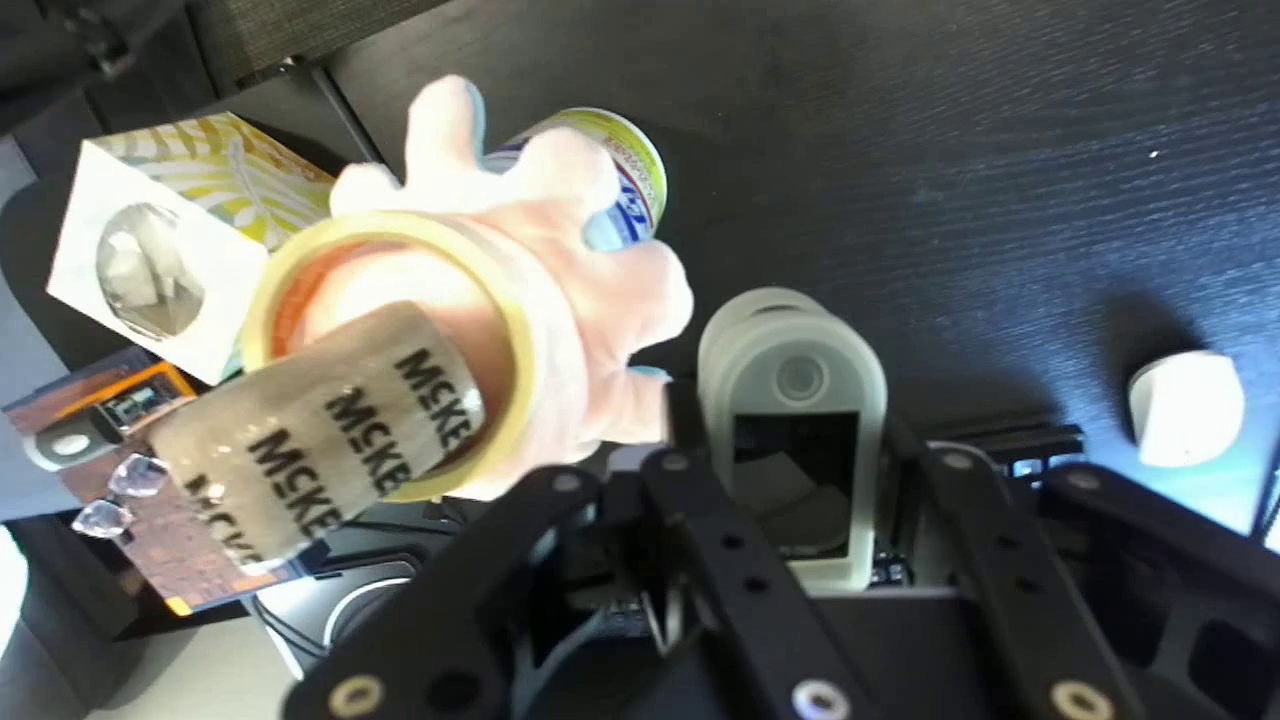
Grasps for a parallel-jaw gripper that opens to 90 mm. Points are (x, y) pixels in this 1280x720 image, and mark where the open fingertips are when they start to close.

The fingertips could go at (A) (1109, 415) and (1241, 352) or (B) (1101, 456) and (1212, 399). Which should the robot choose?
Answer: A

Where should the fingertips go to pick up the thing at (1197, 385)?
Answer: [[1110, 415], [1248, 382]]

